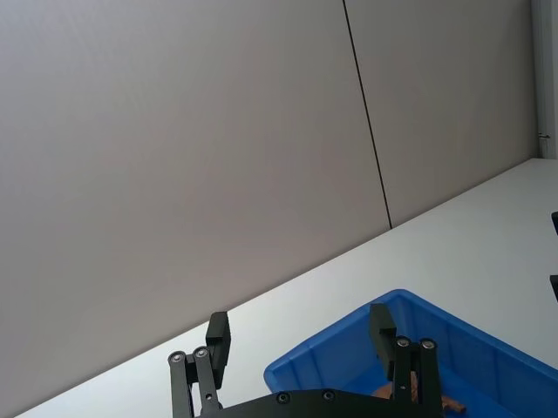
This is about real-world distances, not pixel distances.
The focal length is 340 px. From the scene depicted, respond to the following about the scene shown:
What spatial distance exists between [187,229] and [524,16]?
80.0 cm

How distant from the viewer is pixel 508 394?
0.927 feet

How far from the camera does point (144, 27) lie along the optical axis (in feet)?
1.507

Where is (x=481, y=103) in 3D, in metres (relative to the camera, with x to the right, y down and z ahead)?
(0.419, -0.210, 0.709)

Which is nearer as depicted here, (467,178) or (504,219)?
(504,219)

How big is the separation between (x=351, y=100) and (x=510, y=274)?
1.182ft

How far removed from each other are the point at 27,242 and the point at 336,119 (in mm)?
494

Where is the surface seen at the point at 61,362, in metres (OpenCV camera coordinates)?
(-0.316, 0.230, 0.491)

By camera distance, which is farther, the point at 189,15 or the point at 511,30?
the point at 511,30

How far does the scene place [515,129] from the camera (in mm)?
761

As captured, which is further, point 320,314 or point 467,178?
point 467,178

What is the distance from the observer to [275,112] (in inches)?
21.63

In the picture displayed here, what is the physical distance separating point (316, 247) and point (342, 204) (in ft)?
0.304

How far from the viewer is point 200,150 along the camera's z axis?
1.689ft

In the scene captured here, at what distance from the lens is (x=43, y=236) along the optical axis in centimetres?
45.5

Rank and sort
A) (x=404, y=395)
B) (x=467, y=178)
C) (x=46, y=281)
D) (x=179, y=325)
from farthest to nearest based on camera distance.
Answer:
(x=467, y=178), (x=179, y=325), (x=46, y=281), (x=404, y=395)

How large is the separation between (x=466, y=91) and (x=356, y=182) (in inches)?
12.09

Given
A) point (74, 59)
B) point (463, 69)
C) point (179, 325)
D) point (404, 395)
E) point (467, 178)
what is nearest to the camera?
point (404, 395)

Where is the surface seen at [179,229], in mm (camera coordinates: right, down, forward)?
(-154, 39, 523)

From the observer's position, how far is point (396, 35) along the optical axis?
0.607m

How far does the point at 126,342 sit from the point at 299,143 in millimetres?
416

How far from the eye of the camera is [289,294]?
22.32 inches

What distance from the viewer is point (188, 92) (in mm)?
494
